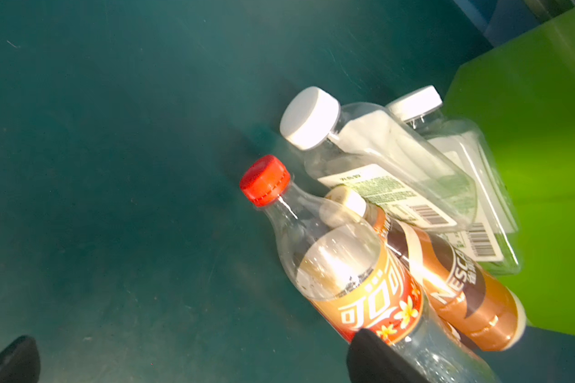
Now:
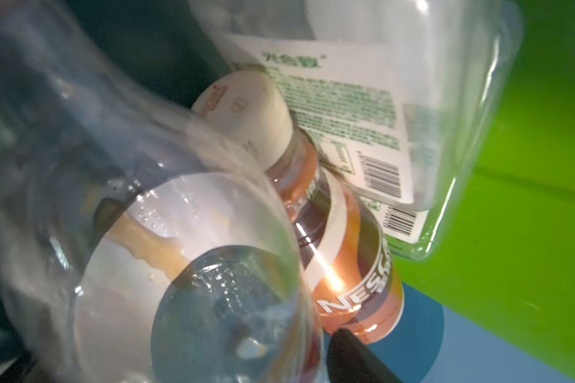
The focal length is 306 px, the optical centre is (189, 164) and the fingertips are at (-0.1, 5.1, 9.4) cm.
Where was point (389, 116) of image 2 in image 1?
[397, 180]
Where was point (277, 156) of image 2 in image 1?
[362, 214]
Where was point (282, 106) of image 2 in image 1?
[356, 195]
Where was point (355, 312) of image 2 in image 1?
[460, 295]
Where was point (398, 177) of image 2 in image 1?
[433, 210]
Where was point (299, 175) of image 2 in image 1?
[377, 220]
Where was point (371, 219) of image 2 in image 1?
[443, 242]
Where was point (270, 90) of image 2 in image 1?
[348, 190]
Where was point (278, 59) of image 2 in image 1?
[346, 179]
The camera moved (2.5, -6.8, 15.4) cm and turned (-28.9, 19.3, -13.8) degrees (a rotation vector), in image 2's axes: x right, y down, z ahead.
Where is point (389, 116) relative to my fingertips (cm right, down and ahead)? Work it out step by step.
In image 1: (397, 180)
Lens distortion: small
Without the rotation = (397, 180) rotated by (28.9, -19.3, 13.8) degrees = (287, 62)
Shift in x = 287 − 389 = -102 px
Pixels from centre = 287 − 189 = 98 px
Depth = (focal length × move right − pixels from centre × move ahead) / shift = (306 × 2.5 − 98 × 15.4) / (-102) = (765 − 1509.2) / (-102) = -744.2 / (-102) = 7.3 cm
Right of the camera = (x − centre x) × depth / focal length = (389 − 189) × 7.3 / 306 = 4.8 cm
Down from the camera = (y − centre y) × depth / focal length = (116 − 164) × 7.3 / 306 = -1.1 cm
From the fingertips = (right, down, depth) − fingertips = (4.8, -1.1, 7.3) − (-0.1, 5.1, 9.4) = (4.9, -6.2, -2.1) cm
Between the fingers? no
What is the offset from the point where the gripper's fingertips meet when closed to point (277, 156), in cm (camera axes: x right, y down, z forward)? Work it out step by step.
In image 1: (362, 214)
Lens distortion: small, but non-square pixels can throw off triangulation
Depth ≈ 8.9 cm
Right of the camera = (x − centre x) × depth / focal length = (277 − 189) × 8.9 / 306 = 2.6 cm
Down from the camera = (y − centre y) × depth / focal length = (156 − 164) × 8.9 / 306 = -0.2 cm
From the fingertips = (right, down, depth) − fingertips = (2.6, -0.2, 8.9) − (-0.1, 5.1, 9.4) = (2.7, -5.3, -0.5) cm
Between the fingers? no
